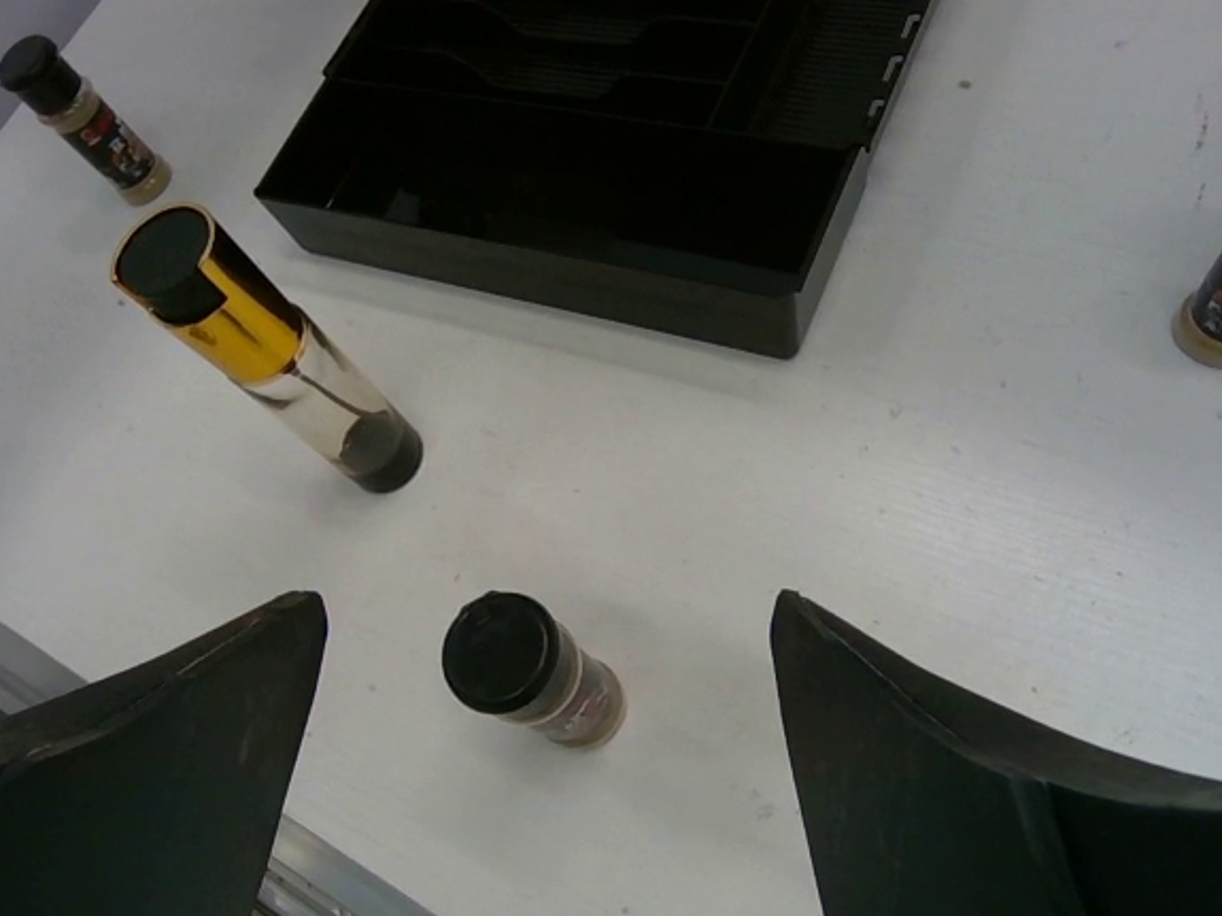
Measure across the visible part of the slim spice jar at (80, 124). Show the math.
Real span ≈ 3.4 cm
Edges: (66, 140), (103, 102)
Apparent span = √((103 - 66)² + (140 - 102)²) = 53 px
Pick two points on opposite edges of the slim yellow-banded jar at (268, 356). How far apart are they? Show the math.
Real span ≈ 3.9 cm
Edges: (239, 386), (307, 318)
Apparent span = √((307 - 239)² + (386 - 318)²) = 96 px
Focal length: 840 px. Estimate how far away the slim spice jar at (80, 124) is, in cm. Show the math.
Distance = focal length × real span / apparent span = 840 × 3.4 / 53 = 53.9 cm
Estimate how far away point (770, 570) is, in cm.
36.5
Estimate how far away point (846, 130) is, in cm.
42.9
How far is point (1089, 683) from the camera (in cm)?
31.5
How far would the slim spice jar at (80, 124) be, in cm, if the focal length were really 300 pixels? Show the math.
Distance = focal length × real span / apparent span = 300 × 3.4 / 53 = 19.2 cm
